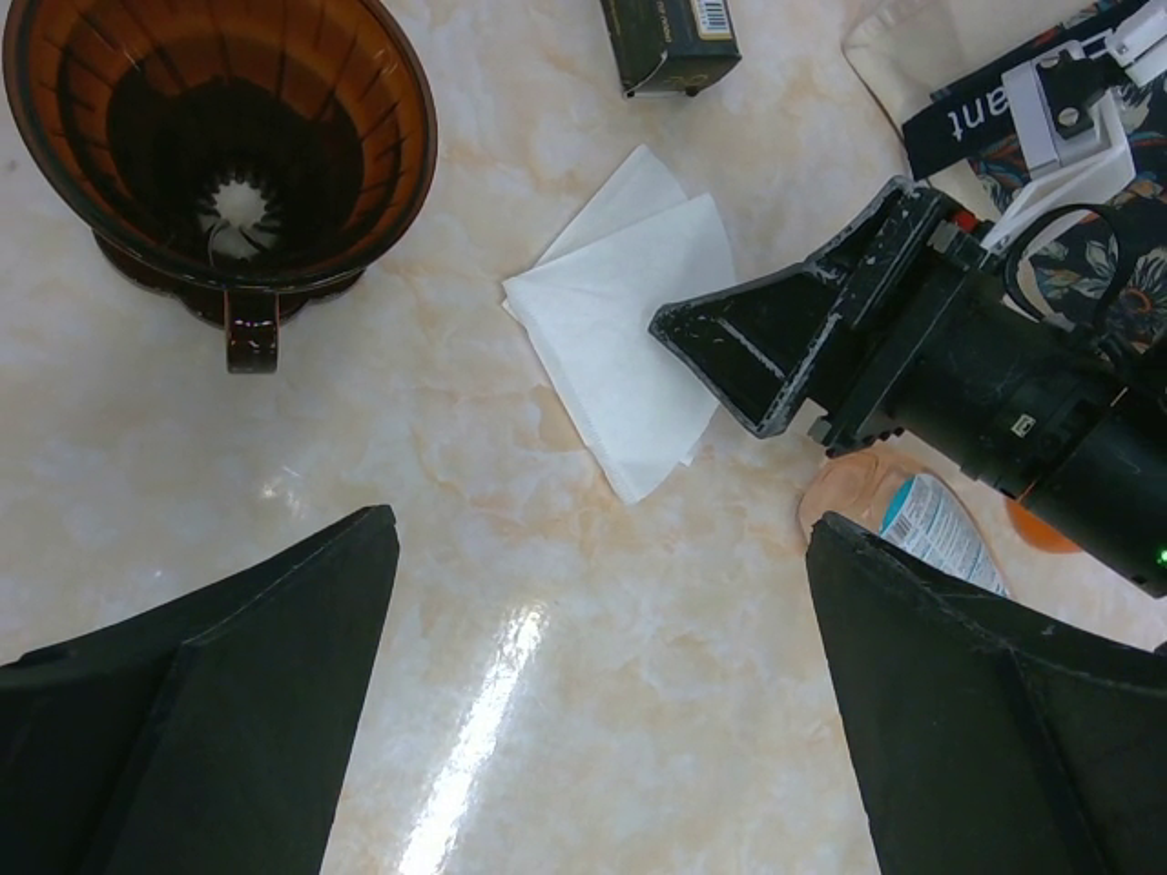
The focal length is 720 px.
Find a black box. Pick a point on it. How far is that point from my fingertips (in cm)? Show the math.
Where the fingertips would meet: pixel (597, 530), depth ≈ 14.9 cm
Black box: pixel (675, 46), depth ≈ 31.3 cm
Forward = object depth − fingertip depth = 31.3 − 14.9 = 16.4 cm
Right of the fingertips ≈ 3.6 cm
Down from the fingertips ≈ -19.3 cm
Total distance = √(forward² + right² + down²) = √(16.4² + 3.6² + (-19.3)²) = 25.6 cm
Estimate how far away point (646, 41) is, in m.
0.32
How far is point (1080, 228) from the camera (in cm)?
42.4
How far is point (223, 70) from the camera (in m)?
0.23
